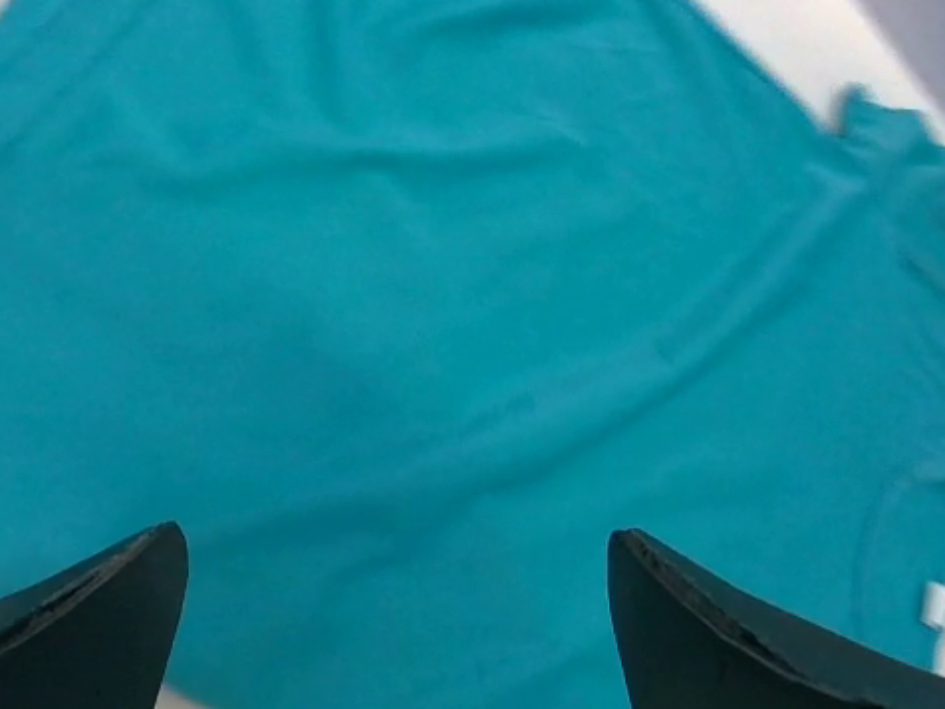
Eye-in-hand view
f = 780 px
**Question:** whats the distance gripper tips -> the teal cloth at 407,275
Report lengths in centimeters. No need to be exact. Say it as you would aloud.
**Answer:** Nineteen centimetres.

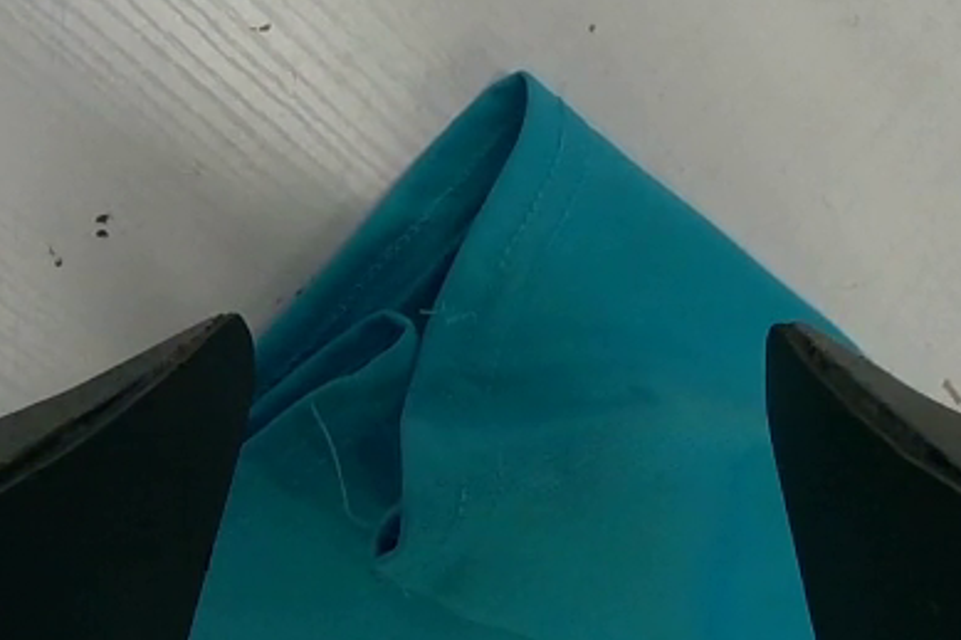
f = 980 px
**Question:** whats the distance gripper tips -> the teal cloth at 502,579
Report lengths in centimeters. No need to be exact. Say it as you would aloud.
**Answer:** Nine centimetres.

